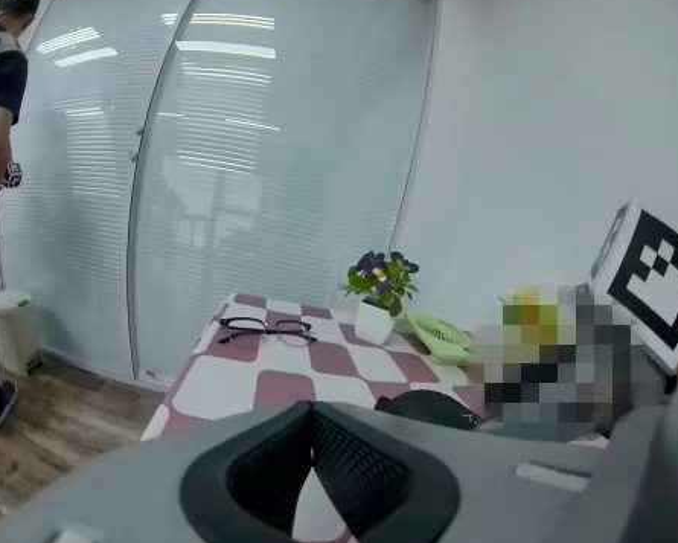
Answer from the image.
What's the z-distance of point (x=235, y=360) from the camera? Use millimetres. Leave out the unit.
233

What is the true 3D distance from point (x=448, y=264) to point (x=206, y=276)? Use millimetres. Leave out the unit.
988

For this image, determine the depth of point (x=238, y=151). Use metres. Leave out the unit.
0.758

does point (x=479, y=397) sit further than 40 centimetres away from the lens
No.

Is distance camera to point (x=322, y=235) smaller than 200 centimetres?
Yes.

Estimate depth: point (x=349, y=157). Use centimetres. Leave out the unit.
85.5

